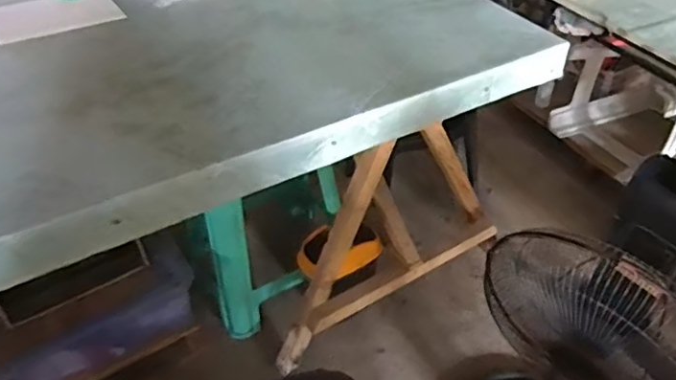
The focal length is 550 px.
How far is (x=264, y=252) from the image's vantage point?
1942 mm

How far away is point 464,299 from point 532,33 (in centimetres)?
81.2

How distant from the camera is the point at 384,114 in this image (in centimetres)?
103.9

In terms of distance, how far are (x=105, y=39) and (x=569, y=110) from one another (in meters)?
1.629

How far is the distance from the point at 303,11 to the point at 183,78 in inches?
16.65

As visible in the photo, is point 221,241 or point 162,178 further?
point 221,241

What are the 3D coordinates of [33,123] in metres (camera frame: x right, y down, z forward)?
(-0.502, -0.113, 1.033)

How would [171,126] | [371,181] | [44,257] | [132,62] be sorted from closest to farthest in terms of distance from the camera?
[44,257]
[171,126]
[132,62]
[371,181]

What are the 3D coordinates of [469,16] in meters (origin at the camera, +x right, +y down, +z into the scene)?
(0.335, -0.438, 1.348)

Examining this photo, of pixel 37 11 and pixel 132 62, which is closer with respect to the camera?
pixel 132 62

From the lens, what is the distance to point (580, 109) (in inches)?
81.92

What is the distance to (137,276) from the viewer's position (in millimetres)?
1428

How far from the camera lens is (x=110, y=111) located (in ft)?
3.369

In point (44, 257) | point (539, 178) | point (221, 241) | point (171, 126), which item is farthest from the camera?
point (539, 178)

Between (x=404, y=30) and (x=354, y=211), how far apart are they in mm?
467

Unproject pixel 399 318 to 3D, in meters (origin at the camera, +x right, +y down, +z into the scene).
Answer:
(0.196, 0.391, 1.688)

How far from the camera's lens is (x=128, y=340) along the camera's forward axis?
1464mm

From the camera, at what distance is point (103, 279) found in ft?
4.849

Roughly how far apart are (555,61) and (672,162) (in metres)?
0.655

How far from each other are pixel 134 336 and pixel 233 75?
2.440 ft

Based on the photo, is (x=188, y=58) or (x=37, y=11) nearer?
(x=188, y=58)

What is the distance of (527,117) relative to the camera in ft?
7.130

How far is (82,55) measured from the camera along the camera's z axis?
1.205m
